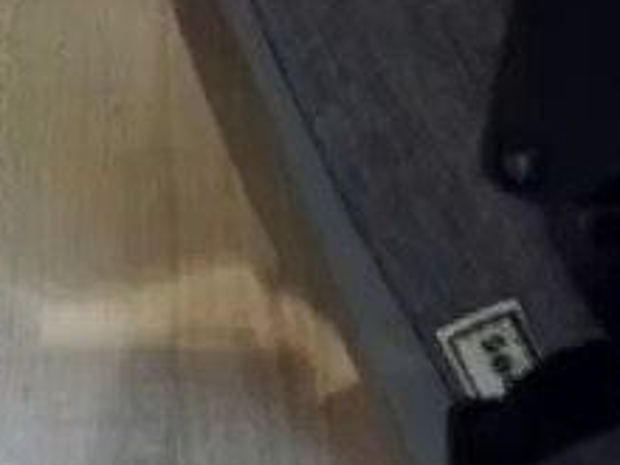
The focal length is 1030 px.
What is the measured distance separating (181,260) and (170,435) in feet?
0.133

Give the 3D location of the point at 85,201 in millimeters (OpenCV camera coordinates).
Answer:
(-51, -7, 244)

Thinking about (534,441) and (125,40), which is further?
(125,40)

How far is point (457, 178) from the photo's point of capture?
21.6 centimetres

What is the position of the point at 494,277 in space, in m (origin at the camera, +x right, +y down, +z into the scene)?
(0.039, 0.010, 0.216)

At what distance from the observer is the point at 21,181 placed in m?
0.241

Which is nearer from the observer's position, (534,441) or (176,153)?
(534,441)

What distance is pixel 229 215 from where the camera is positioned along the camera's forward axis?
25.1 cm

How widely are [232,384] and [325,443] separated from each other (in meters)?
0.027

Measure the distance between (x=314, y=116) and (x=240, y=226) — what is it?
36mm

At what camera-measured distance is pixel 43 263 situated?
23.9 centimetres

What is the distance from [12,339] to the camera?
0.234 meters

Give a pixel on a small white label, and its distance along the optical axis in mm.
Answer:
(488, 356), 217 mm

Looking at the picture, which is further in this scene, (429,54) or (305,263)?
(305,263)

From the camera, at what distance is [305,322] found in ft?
0.821

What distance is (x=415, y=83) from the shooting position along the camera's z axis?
220mm

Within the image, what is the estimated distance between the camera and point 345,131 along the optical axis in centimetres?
22.6

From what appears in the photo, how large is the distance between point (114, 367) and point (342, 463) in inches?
2.29
